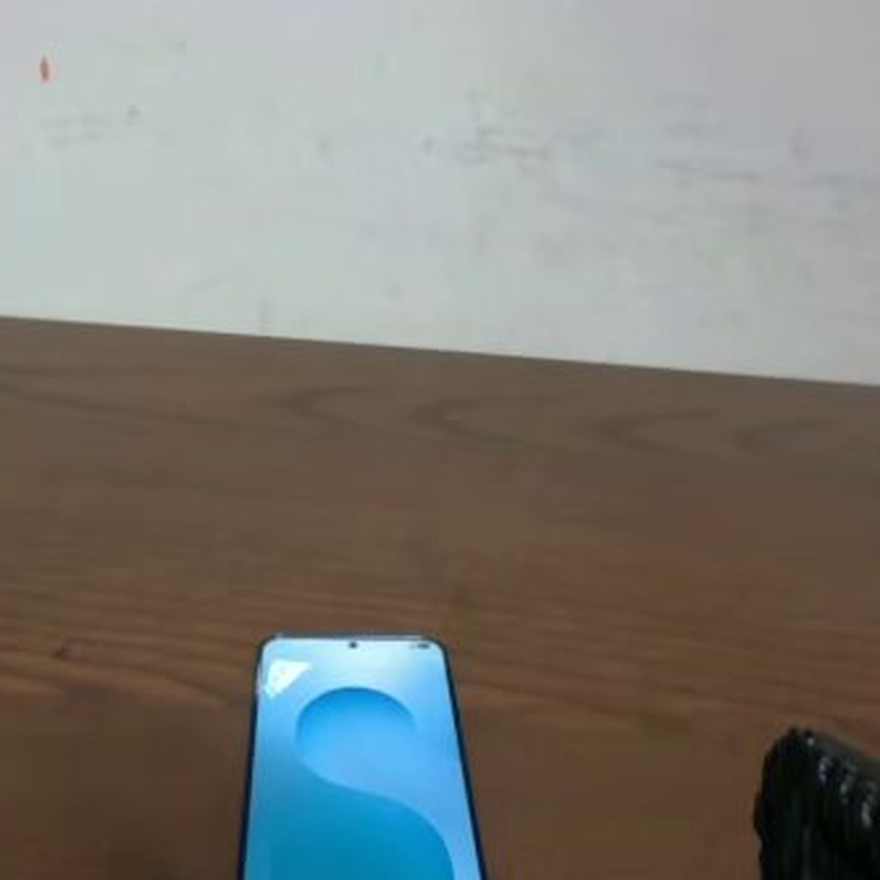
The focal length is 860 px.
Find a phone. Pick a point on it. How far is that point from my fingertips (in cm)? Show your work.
Where the fingertips would meet: at (352, 775), depth ≈ 9.5 cm
Phone: at (363, 852), depth ≈ 26.1 cm
Forward = object depth - fingertip depth = 26.1 - 9.5 = 16.6 cm
Right of the fingertips ≈ 0.2 cm
Down from the fingertips ≈ 8.2 cm
Total distance = sqrt(forward^2 + right^2 + down^2) = sqrt(16.6^2 + 0.2^2 + 8.2^2) = 18.5 cm
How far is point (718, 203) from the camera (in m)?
0.565
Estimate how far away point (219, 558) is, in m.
0.392
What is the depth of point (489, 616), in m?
0.374
